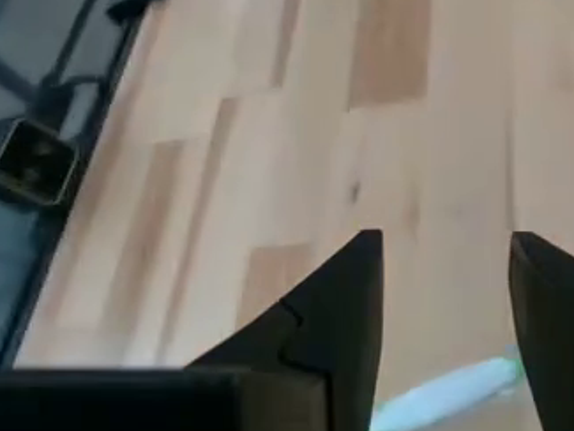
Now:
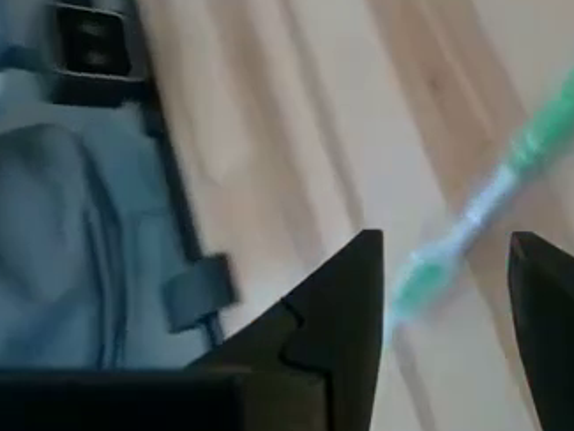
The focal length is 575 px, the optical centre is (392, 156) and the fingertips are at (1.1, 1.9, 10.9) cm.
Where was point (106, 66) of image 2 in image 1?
[35, 182]
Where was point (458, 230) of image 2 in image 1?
out of view
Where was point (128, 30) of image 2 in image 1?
[72, 161]
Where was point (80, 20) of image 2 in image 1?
[38, 140]
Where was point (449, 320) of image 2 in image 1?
out of view
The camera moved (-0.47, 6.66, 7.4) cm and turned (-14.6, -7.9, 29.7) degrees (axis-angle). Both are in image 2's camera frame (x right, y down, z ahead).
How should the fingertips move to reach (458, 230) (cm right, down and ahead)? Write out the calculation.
In image 1: out of view, so can't triangulate
Depth by eye ≈ 19.0 cm
Right of the camera = (x - centre x) * depth / focal length = (458 - 392) * 19.0 / 575 = 2.2 cm
Down from the camera = (y - centre y) * depth / focal length = (230 - 156) * 19.0 / 575 = 2.4 cm
Offset = (right, down, depth) - fingertips = (2.2, 2.4, 19.0) - (1.1, 1.9, 10.9) = (1.1, 0.5, 8.1) cm
Would the fingertips close on that exact spot? no
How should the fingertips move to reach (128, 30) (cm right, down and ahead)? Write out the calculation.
In image 1: (72, 161)
Lens distortion: small
Without the rotation = (72, 161) rotated by (14.6, 7.9, -29.7) degrees = (172, 153)
Parallax in y = 153 - 30 = 123 px
Pixels from centre = 153 - 156 = -3 px
Depth = (focal length * move down - pixels from centre * move ahead) / parallax = (575 * 6.66 - (-3) * 7.4) / 123 = (3829.5 - (-22.2)) / 123 = 3851.7 / 123 = 31.3 cm
Right of the camera = (x - centre x) * depth / focal length = (128 - 392) * 31.3 / 575 = -14.4 cm
Down from the camera = (y - centre y) * depth / focal length = (30 - 156) * 31.3 / 575 = -6.9 cm
Offset = (right, down, depth) - fingertips = (-14.4, -6.9, 31.3) - (1.1, 1.9, 10.9) = (-15.5, -8.8, 20.4) cm
Would the fingertips close on that exact spot? no
